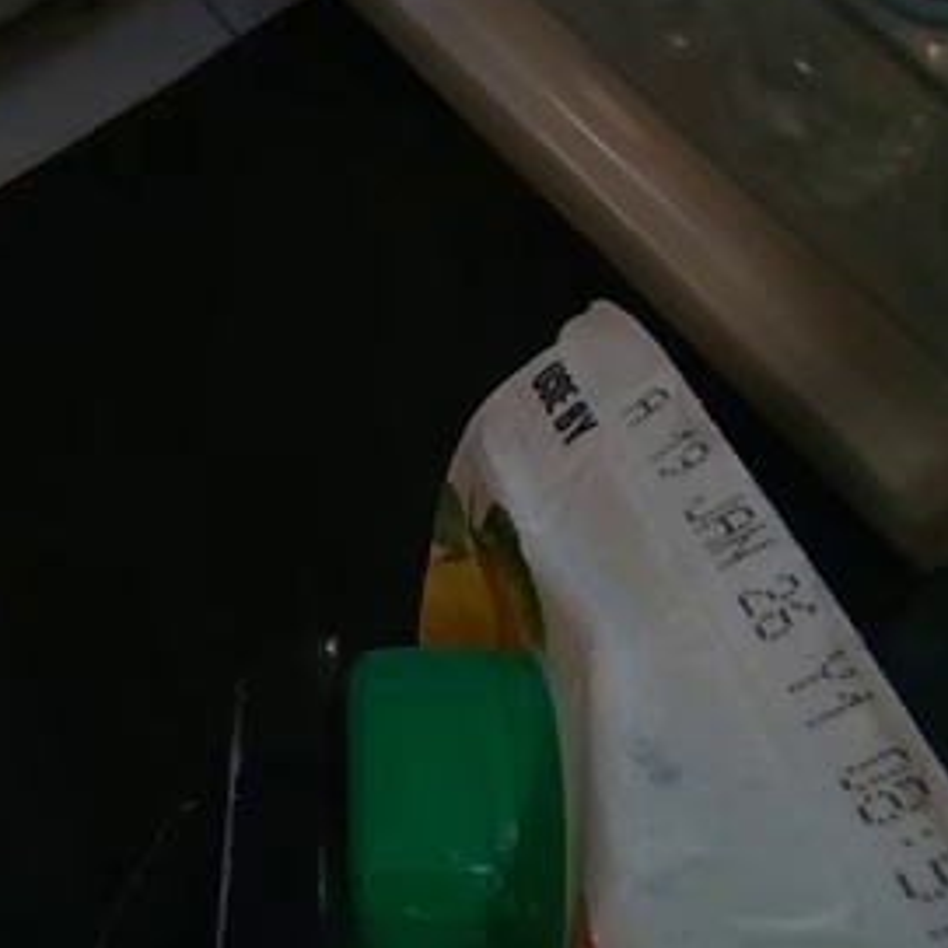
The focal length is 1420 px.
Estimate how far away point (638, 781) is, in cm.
7.6
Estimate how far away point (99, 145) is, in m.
0.79
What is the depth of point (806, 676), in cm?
7.6
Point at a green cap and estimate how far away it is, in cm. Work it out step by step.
Pixel: (453, 732)
Edges: (351, 881), (564, 881)
Apparent span = 564 - 351 = 213 px
True span: about 1.2 cm
Depth = focal length * true span / apparent span = 1420 * 1.2 / 213 = 8.0 cm
